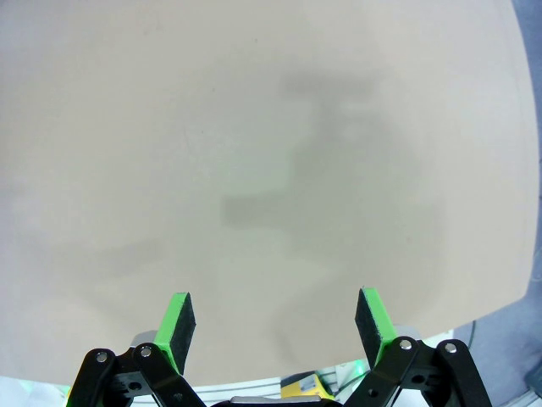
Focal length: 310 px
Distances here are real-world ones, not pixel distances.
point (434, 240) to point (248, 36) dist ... 28 centimeters.
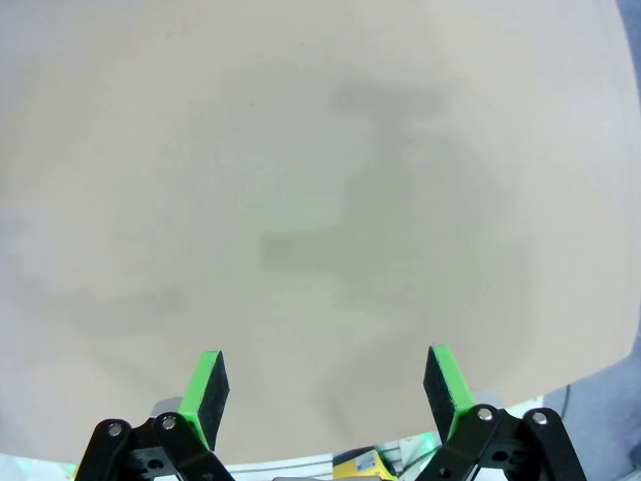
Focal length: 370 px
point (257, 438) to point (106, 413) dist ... 17 centimeters.
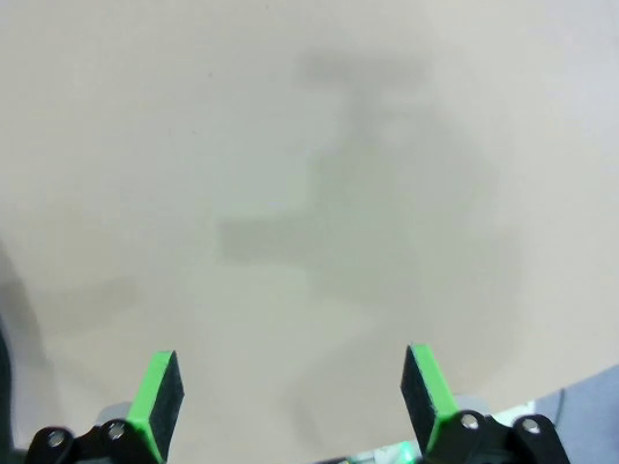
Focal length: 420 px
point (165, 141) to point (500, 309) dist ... 29 centimeters.
